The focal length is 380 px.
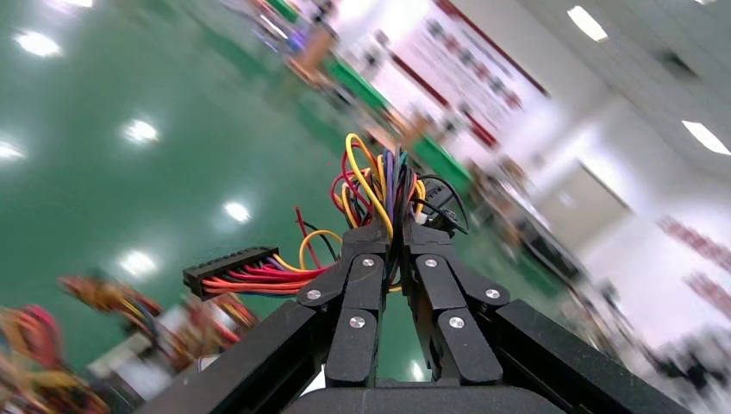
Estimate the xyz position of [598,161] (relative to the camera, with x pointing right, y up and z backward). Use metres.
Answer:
(4.051, 0.867, -6.551)

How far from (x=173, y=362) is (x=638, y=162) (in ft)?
25.687

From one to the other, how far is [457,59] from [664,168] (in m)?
4.028

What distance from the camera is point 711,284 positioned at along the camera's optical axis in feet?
16.328

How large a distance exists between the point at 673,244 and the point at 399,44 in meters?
5.442

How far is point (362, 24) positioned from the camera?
21.316 ft

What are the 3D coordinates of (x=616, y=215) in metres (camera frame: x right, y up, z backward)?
(4.432, -0.073, -6.640)

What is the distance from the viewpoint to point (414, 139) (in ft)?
18.722

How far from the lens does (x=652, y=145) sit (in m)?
6.381

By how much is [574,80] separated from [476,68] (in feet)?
5.477

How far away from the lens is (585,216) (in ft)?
22.171

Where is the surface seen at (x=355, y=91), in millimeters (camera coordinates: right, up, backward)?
(-193, 1886, -5947)

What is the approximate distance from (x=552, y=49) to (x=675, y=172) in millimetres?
2999

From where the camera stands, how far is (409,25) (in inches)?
253.37

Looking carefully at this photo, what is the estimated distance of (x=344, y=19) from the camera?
21.324 feet

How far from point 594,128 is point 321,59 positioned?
4768 millimetres

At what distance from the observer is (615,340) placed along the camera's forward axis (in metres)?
5.252

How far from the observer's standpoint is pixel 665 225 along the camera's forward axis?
608.8 centimetres
